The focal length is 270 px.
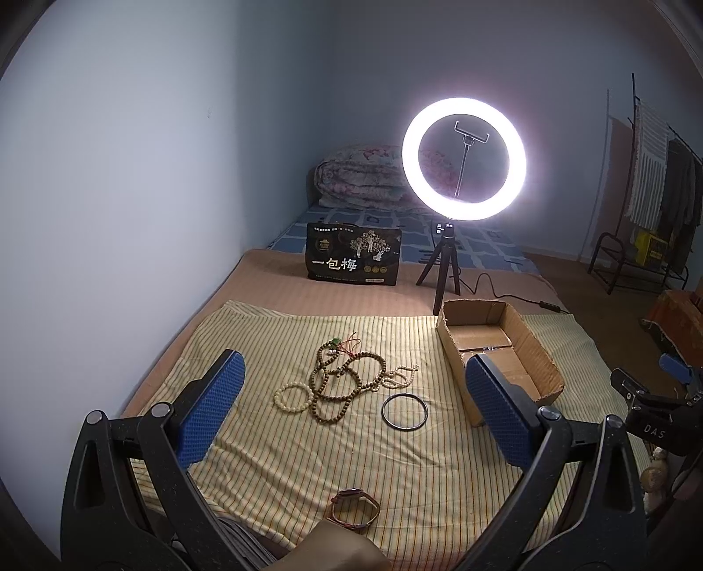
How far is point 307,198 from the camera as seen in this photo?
50.54 inches

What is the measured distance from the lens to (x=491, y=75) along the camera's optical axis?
1227 mm

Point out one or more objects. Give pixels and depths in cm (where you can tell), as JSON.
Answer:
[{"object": "black snack bag", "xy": [353, 258], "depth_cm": 66.2}, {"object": "dark metal bangle", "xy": [404, 412]}, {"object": "cream bead bracelet", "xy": [293, 397]}, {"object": "small pale bead strand", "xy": [402, 374]}, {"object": "brown-strapped watch", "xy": [353, 510], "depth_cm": 23.5}, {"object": "striped yellow cloth", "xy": [281, 444], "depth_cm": 31.2}]

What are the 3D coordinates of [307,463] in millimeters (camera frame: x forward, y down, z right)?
(290, 244, -58)

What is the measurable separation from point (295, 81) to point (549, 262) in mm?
2034

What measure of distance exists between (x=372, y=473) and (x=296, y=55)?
1.31 metres

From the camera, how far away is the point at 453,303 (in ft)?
1.69

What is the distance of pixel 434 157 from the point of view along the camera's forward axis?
1161 mm

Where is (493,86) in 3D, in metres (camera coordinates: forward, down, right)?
(1.268, -1.249, 0.924)

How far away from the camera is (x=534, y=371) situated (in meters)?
0.39

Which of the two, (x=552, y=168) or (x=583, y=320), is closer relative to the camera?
(x=583, y=320)

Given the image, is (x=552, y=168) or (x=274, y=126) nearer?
(x=274, y=126)

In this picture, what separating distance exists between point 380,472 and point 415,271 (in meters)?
0.57

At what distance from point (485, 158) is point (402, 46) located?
1458 mm

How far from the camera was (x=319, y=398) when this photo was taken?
0.39 meters

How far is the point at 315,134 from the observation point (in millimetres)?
1272

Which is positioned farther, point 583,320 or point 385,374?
point 583,320

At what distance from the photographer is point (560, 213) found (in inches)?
62.31
